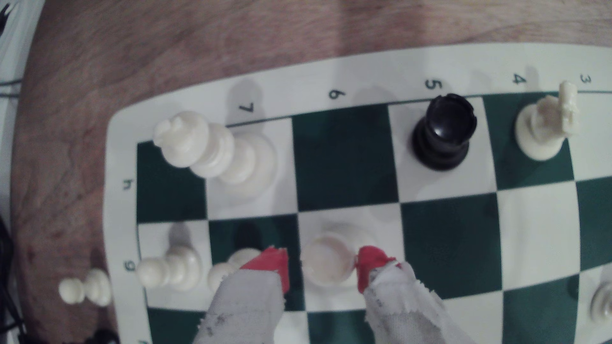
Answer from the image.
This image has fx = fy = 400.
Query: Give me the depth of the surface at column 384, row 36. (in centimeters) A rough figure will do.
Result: 15 cm
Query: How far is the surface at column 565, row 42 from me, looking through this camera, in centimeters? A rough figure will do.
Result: 13 cm
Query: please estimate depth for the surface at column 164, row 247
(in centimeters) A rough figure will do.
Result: 15 cm
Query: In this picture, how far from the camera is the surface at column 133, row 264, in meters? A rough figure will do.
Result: 0.16 m
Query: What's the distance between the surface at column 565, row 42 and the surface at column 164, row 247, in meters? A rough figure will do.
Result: 0.20 m
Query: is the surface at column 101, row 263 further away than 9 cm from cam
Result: yes
